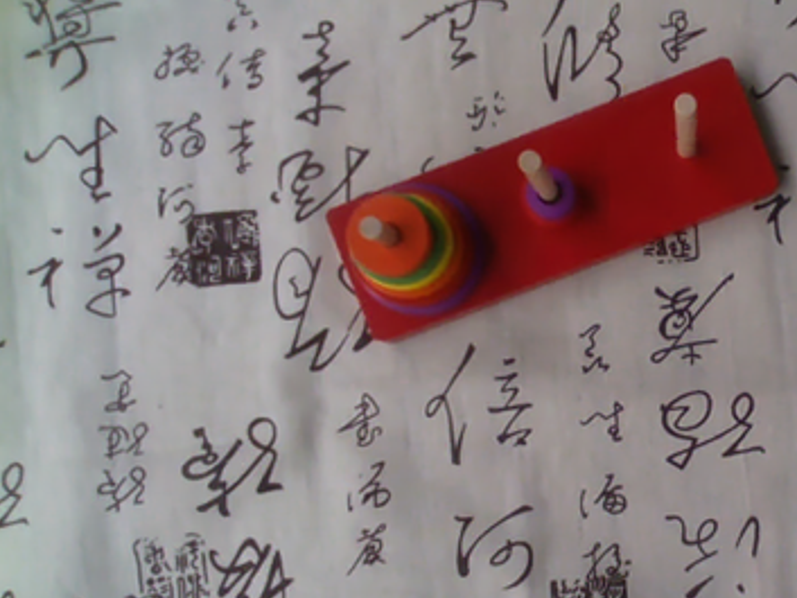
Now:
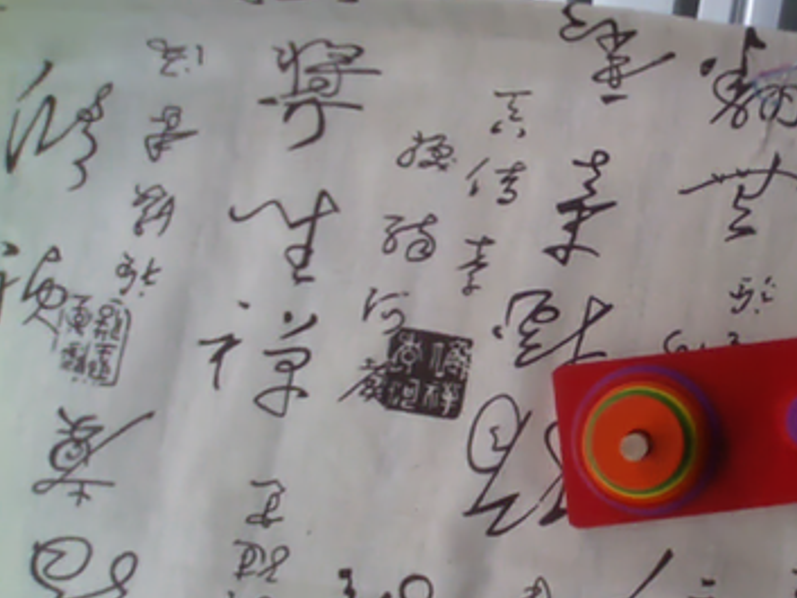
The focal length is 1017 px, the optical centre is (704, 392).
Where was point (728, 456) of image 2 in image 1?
[493, 248]
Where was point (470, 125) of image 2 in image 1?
[209, 28]
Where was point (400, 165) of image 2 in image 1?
[158, 78]
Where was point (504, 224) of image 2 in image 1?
[258, 105]
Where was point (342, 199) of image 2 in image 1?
[116, 120]
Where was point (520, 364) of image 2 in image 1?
[300, 219]
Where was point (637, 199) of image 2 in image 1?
[367, 54]
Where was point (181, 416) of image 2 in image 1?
[29, 337]
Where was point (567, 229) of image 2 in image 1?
[312, 94]
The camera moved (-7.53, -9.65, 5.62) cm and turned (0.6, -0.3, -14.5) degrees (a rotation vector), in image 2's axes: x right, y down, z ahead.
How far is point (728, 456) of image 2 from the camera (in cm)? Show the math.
Match in image 1: (493, 248)
Lens distortion: small
With the camera's turn undone = (493, 248) rotated by (-0.6, 0.3, 14.5) degrees = (540, 211)
Parallax in y = 211 - 456 = -245 px
Pixels from centre = 211 - 392 = -181 px
Depth = (focal length · move down - pixels from centre · move ahead) / parallax = (1017 · (-9.65) - (-181) · 5.62) / (-245) = (-9814.05 - (-1017.22)) / (-245) = -8796.83 / (-245) = 35.9 cm
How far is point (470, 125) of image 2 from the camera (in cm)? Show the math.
Match in image 1: (209, 28)
Lens distortion: small
With the camera's turn undone = (209, 28) rotated by (-0.6, 0.3, 14.5) degrees = (322, -70)
Parallax in y = -70 - 125 = -195 px
Pixels from centre = -70 - 392 = -462 px
Depth = (focal length · move down - pixels from centre · move ahead) / parallax = (1017 · (-9.65) - (-462) · 5.62) / (-195) = (-9814.05 - (-2596.44)) / (-195) = -7217.61 / (-195) = 37.0 cm
